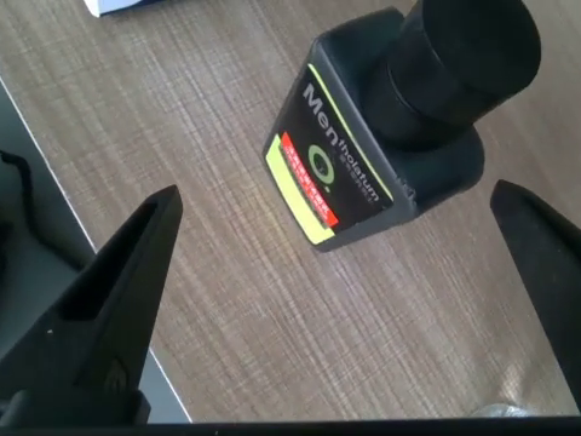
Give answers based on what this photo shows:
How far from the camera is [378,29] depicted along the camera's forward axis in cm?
13.8

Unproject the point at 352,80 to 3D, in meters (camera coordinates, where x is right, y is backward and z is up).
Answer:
(0.022, -0.134, 0.047)

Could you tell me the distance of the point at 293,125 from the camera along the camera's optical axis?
170 mm

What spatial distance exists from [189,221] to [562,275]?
15.7 centimetres

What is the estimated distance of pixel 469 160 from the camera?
0.141 metres

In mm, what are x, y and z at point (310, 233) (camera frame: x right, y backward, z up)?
(11, -204, -8)

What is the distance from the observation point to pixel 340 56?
0.134m

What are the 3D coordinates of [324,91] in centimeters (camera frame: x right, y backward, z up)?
(1.3, -14.2, 4.6)

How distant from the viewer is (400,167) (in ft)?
0.447

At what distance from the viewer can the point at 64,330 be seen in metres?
0.074

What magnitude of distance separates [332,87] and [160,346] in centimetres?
13.8

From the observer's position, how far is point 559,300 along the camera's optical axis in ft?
0.293

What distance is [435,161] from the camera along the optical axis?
13.9 cm

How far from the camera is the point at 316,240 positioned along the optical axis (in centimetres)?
20.2
